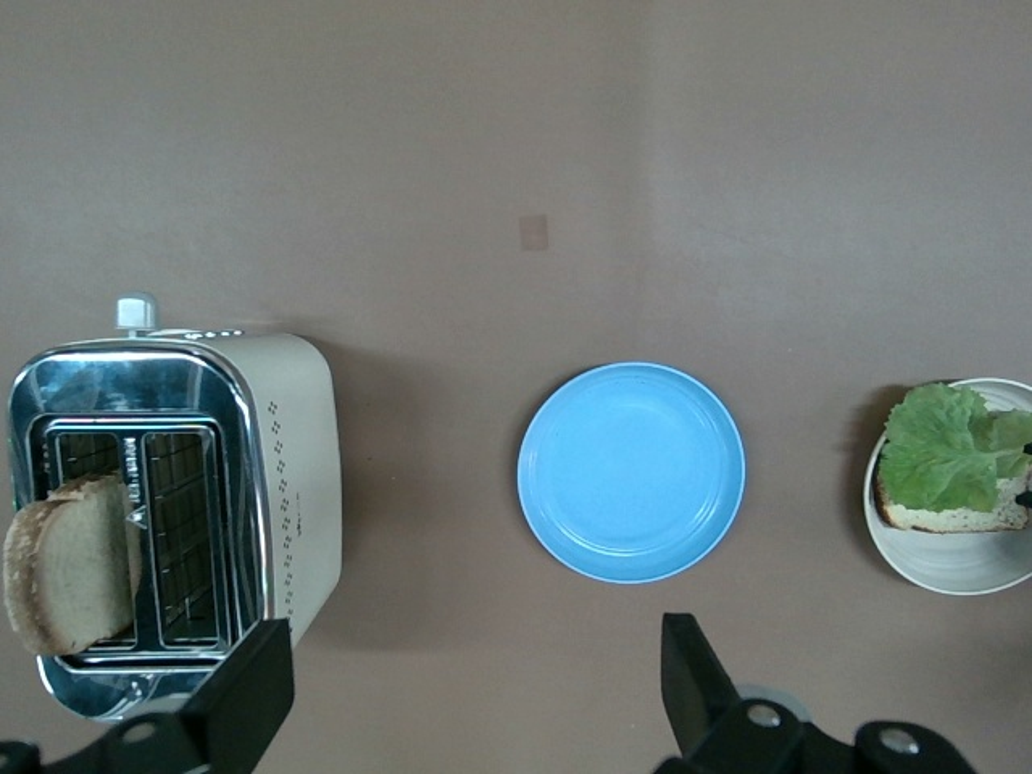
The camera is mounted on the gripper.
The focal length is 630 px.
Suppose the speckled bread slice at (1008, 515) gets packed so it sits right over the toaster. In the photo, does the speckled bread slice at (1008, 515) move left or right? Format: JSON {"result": "left"}
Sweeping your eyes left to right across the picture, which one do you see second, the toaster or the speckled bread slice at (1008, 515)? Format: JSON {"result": "the speckled bread slice"}
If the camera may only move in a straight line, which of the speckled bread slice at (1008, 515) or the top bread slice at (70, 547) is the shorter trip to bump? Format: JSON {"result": "the top bread slice"}
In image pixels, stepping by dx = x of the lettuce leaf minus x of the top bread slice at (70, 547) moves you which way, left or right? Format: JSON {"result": "right"}
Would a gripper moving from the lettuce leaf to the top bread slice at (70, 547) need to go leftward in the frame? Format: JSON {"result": "yes"}
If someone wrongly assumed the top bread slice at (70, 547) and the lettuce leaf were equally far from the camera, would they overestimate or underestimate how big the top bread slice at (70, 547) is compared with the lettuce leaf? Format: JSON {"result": "overestimate"}
